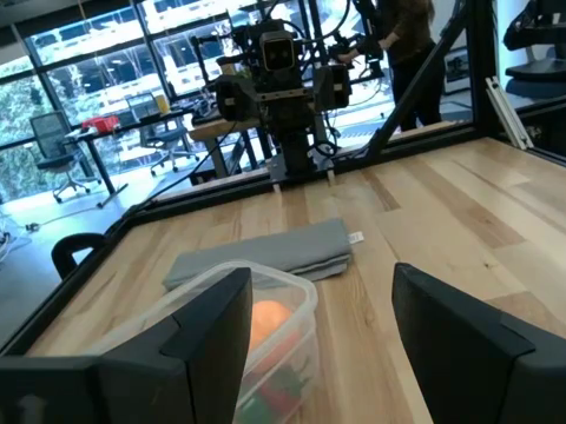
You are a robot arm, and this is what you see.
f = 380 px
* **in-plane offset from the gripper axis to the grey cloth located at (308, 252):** 0.018 meters to the right; 0.150 meters down
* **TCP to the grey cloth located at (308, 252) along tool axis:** 0.336 meters
